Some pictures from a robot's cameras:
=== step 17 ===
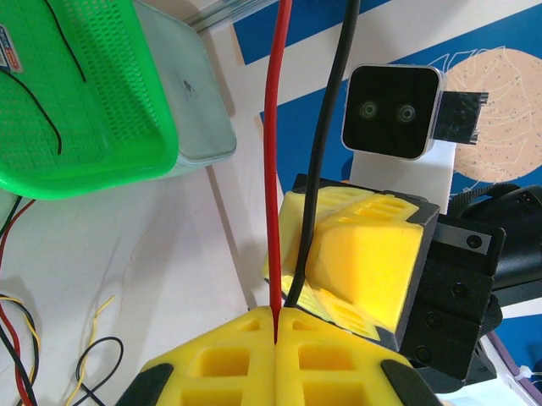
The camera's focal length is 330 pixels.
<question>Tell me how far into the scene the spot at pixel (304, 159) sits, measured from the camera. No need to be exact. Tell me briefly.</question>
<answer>About 0.73 m.</answer>
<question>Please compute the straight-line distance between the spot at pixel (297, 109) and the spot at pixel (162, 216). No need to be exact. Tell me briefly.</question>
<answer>Looks like 0.37 m.</answer>
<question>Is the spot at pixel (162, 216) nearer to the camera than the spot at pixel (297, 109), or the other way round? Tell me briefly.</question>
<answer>The spot at pixel (162, 216), I think.</answer>
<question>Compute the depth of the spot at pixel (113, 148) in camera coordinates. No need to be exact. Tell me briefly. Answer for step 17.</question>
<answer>Around 0.46 m.</answer>
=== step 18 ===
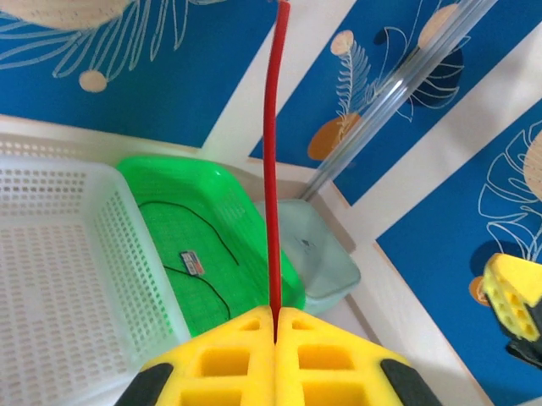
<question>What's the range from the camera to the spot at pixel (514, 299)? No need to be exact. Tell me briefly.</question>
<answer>Around 0.25 m.</answer>
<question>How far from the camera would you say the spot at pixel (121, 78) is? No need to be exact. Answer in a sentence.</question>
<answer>I'd estimate 0.50 m.</answer>
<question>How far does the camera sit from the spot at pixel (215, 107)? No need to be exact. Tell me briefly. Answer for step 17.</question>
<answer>Roughly 0.63 m.</answer>
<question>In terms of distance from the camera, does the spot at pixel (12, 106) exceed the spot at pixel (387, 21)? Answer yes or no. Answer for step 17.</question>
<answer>No.</answer>
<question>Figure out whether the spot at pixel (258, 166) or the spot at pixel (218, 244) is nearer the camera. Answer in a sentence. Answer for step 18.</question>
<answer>Pretty sure it's the spot at pixel (218, 244).</answer>
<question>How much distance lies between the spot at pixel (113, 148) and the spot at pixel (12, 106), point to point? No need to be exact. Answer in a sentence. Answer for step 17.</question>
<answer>I'd say 0.13 m.</answer>
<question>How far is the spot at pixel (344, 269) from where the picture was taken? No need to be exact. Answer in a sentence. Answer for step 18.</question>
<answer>The camera is 0.74 m from the spot at pixel (344, 269).</answer>
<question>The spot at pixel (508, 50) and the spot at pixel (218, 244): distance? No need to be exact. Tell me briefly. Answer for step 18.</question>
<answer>Close to 0.71 m.</answer>
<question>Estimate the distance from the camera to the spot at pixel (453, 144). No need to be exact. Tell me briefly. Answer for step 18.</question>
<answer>0.73 m or so.</answer>
